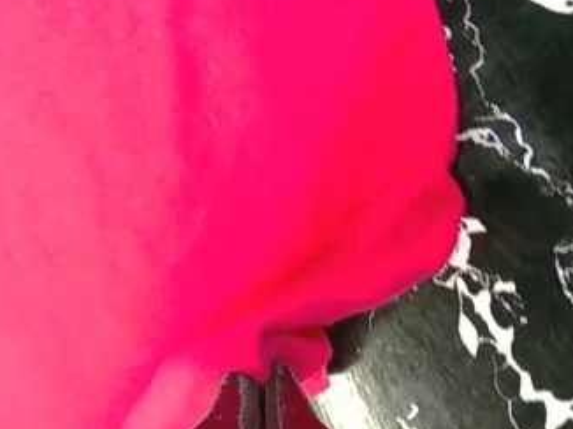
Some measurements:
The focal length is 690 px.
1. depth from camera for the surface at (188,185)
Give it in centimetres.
30.3 cm.
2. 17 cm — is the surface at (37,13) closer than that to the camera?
No.
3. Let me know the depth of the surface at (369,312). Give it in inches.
11.1 in.
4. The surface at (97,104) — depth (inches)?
12.6 in.
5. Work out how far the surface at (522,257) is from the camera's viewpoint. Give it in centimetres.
25.8 cm.
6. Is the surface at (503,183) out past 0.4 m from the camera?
No.
